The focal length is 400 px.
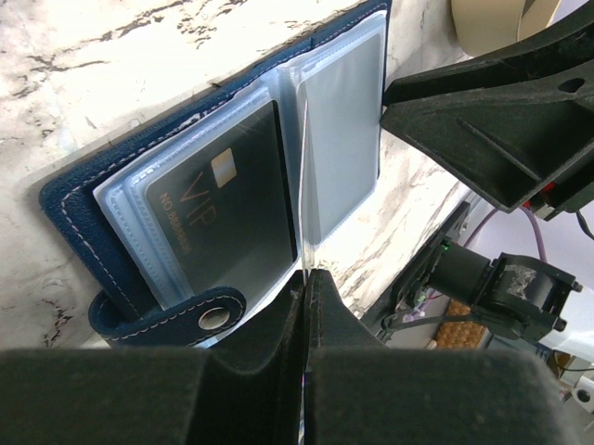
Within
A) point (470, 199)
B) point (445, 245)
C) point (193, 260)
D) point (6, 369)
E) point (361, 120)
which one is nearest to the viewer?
point (6, 369)

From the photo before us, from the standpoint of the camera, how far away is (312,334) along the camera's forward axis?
87 mm

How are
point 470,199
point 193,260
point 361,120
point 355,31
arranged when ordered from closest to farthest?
point 193,260, point 355,31, point 361,120, point 470,199

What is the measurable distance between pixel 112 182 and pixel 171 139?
0.065 feet

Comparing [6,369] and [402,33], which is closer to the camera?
[6,369]

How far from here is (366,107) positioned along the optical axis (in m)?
0.182

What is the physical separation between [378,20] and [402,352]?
164 mm

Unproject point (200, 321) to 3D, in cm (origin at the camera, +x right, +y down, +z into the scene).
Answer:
(-2.9, 3.0, 12.3)

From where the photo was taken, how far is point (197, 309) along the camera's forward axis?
0.393ft

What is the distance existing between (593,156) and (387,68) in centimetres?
10.6

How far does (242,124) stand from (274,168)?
0.083ft

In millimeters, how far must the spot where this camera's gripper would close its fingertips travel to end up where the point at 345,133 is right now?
68

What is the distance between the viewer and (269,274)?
0.580ft

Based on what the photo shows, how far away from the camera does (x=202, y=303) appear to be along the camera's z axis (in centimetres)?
11.9

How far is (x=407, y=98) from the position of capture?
20.5 centimetres

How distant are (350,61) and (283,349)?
0.404ft

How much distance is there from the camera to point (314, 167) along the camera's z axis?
0.168m

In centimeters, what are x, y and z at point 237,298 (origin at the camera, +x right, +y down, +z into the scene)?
(-1.8, 2.3, 12.6)

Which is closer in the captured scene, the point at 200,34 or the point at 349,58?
the point at 200,34

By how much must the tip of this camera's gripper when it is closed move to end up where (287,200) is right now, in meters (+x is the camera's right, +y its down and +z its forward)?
(-0.008, -0.029, 0.016)

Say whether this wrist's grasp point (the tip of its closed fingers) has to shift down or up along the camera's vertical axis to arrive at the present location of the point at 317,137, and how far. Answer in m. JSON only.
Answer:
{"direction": "up", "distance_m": 0.055}

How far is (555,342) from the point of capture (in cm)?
38.1

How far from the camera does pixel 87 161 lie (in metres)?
0.103

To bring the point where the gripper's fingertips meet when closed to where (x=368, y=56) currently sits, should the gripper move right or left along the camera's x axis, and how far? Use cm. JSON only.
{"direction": "right", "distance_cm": 2.6}

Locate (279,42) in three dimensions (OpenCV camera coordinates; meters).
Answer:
(-0.006, -0.062, 0.139)

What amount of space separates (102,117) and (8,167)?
23 mm

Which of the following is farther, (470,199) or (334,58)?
(470,199)
